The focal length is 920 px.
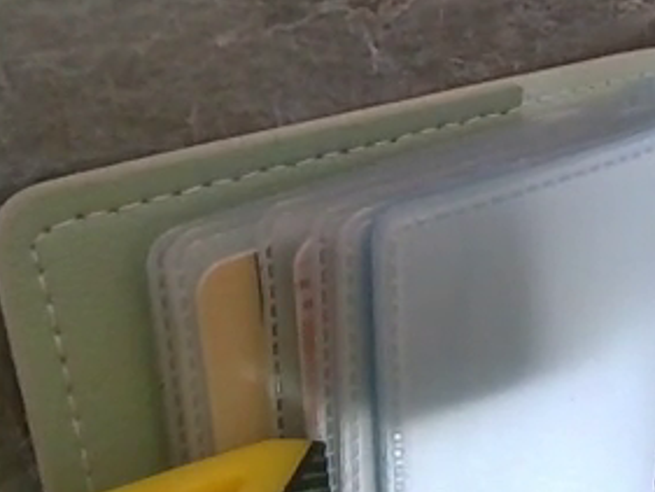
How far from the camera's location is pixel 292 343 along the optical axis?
9.3cm

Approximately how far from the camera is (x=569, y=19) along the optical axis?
0.358 feet

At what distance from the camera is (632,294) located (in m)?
0.104

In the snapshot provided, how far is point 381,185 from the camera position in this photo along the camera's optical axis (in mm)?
95

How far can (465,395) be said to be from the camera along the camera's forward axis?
0.318 ft

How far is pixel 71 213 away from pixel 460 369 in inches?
1.60

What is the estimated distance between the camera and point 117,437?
97 millimetres

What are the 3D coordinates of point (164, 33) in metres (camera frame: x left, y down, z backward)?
(0.015, -0.020, -0.086)

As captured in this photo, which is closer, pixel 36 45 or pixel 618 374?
pixel 36 45

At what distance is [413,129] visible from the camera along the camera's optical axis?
4.05 inches

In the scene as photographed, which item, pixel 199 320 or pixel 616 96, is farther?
pixel 616 96

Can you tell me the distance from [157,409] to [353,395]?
2.0 cm

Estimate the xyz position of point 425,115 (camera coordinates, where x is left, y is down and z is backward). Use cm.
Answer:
(-1.1, -1.5, -10.3)

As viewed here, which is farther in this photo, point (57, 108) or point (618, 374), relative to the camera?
point (618, 374)

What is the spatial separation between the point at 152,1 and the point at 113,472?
4.7cm

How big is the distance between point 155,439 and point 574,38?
6.7cm

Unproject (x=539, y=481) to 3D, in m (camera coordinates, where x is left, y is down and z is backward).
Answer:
(-0.025, 0.027, -0.108)

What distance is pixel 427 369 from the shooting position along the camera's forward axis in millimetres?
93

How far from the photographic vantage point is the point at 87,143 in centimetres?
8.7

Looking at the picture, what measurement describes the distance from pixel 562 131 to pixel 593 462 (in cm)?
4.1
